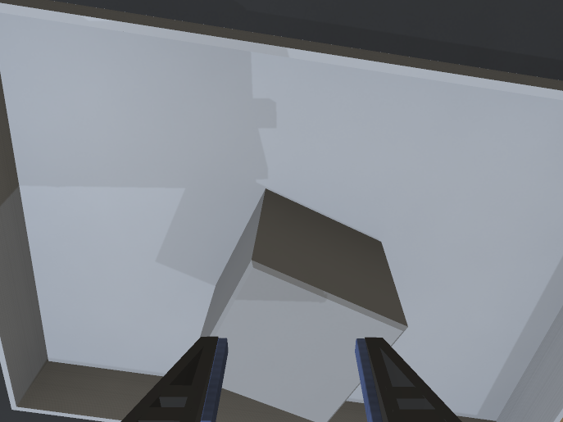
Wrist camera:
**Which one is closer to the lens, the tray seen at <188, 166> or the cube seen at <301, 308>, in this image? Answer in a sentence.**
Comparing the tray seen at <188, 166> and the cube seen at <301, 308>, the smaller distance from the camera belongs to the cube.

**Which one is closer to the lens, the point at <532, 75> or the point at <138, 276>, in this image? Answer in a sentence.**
Comparing the point at <532, 75> and the point at <138, 276>, the smaller distance from the camera belongs to the point at <532, 75>.

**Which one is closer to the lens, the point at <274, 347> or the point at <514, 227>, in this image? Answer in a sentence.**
Comparing the point at <274, 347> and the point at <514, 227>, the smaller distance from the camera belongs to the point at <274, 347>.

